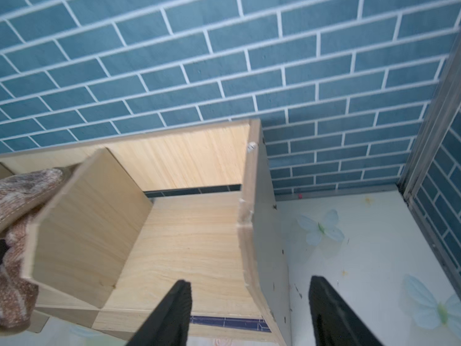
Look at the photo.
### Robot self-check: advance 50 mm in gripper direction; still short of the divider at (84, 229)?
yes

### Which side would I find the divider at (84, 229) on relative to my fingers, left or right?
left

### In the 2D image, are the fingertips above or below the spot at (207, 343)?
above

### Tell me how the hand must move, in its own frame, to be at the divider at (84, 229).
left: 174 mm, then down: 69 mm, then forward: 109 mm

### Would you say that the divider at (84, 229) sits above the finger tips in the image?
yes

